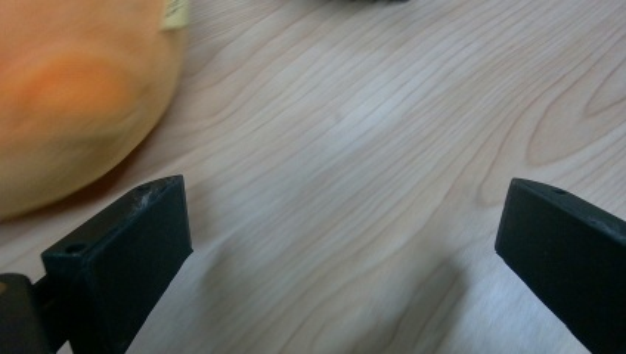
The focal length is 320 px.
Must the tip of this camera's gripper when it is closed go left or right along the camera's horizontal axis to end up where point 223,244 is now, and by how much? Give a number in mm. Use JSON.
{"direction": "left", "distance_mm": 40}

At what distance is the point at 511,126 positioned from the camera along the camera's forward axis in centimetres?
13.1

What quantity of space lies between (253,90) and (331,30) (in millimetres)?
51

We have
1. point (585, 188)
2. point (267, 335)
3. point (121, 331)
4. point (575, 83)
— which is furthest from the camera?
point (575, 83)

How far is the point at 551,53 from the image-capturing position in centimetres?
14.9

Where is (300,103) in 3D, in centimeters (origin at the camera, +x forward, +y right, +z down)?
(13.5, -0.5, -3.1)

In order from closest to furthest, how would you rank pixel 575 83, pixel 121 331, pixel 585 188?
pixel 121 331, pixel 585 188, pixel 575 83

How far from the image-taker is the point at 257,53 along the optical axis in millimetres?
148

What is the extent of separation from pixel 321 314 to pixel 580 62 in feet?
0.529

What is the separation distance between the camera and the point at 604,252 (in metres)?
0.062

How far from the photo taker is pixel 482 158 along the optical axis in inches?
4.90

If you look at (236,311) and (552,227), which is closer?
(552,227)

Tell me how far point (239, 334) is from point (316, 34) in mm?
132

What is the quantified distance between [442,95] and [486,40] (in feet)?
0.141

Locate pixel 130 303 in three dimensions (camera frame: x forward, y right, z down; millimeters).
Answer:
(65, -37, 26)

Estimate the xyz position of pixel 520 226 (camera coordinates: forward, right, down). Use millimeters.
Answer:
(81, 53, 13)

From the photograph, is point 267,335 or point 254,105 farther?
point 254,105

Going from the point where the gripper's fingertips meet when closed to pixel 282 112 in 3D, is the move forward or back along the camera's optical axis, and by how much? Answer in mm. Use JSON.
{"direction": "forward", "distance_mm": 20}

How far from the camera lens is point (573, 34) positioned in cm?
15.5

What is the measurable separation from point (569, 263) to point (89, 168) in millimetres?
139

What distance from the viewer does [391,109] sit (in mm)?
134

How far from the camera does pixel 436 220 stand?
0.114m

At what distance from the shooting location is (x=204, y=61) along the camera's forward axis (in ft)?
0.479

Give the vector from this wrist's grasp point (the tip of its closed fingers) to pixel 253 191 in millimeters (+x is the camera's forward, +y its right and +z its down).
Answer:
(5, -32, -2)

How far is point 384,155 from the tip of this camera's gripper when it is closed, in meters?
0.027

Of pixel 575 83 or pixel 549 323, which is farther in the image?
pixel 575 83
